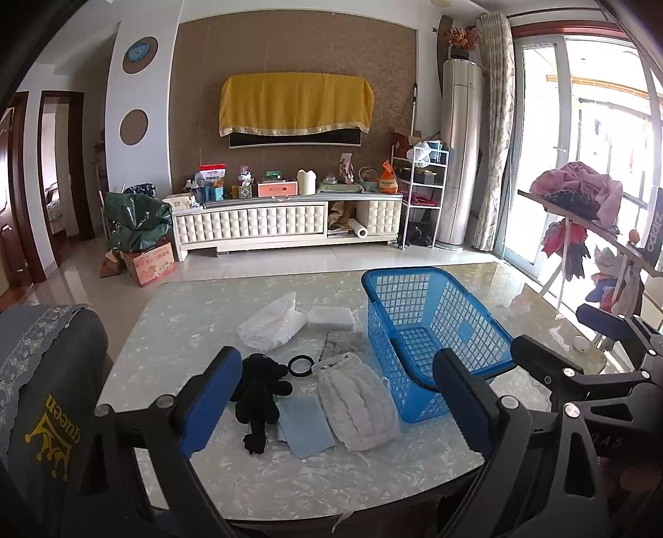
[INFO] camera-to-point at (508, 386) distance: 0.4 m.
[INFO] farther from lens, the point at (342, 234) or the point at (137, 370): The point at (342, 234).
[INFO] 3D distance between the point at (508, 386) and the point at (137, 370): 0.7 m.
[INFO] the point at (335, 361) ↔ the point at (342, 234) distance: 1.7 m.
[INFO] straight-line distance the point at (393, 254) to the point at (441, 213): 0.6 m.
[INFO] the point at (489, 175) camera distance: 1.8 m.
[INFO] farther object (the point at (393, 254) | the point at (335, 361)): The point at (393, 254).
[INFO] the point at (441, 213) z-depth: 2.1 m.
